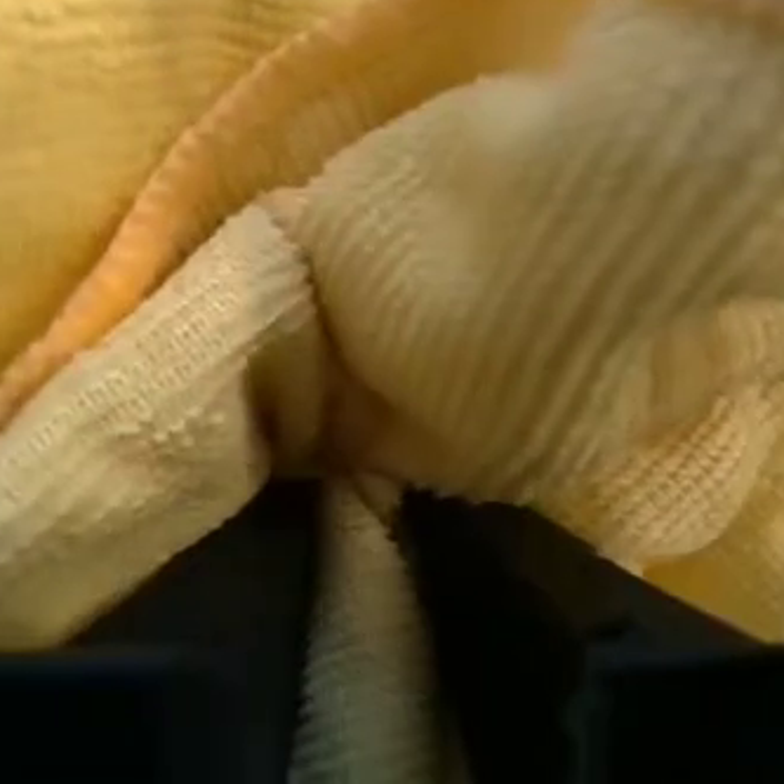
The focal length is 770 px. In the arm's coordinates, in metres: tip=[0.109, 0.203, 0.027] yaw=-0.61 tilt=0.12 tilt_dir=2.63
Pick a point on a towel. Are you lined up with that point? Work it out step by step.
Towel: pixel (537, 222)
Where the gripper would land: (374, 491)
Gap right in the image ~ 0.016 m
Gap up in the image ~ 0.042 m
Image right, in the arm's axes = (cos(yaw), sin(yaw)) = (cos(-0.61), sin(-0.61)) = (0.820, -0.573)
Image up, in the arm's axes = (-sin(yaw), cos(yaw)) = (0.573, 0.820)
Move = gap right * image right + gap up * image up = 0.016 * (0.820, -0.573) + 0.042 * (0.573, 0.820) = (0.037, 0.025) m
Goal = tip + move = (0.109, 0.203) + (0.037, 0.025) = (0.146, 0.228) m
Length of the move = sqrt(0.037**2 + 0.025**2) = 0.045 m
Lined up (within 0.02 m)? 0.045 >= 0.02, so no
